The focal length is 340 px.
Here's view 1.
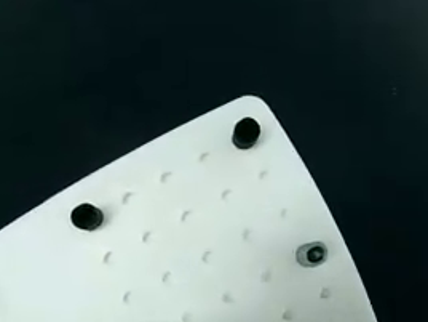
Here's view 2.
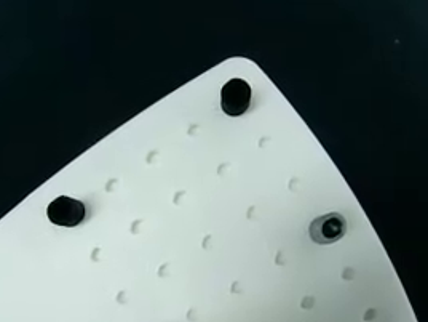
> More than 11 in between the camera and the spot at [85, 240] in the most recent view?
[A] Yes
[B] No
B
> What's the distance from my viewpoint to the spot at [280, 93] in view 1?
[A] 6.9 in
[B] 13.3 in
A
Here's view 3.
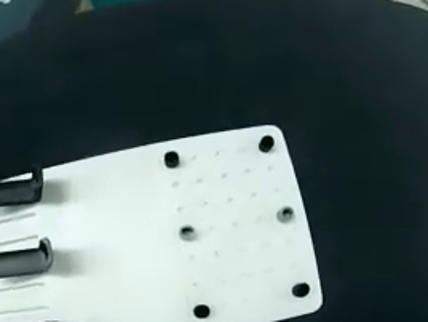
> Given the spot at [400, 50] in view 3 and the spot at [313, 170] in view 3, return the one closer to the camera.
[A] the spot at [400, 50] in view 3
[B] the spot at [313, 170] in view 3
B
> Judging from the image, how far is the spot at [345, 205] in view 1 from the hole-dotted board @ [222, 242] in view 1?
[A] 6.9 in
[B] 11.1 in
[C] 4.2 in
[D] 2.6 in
D
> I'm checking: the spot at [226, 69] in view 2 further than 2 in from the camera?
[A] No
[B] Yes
B
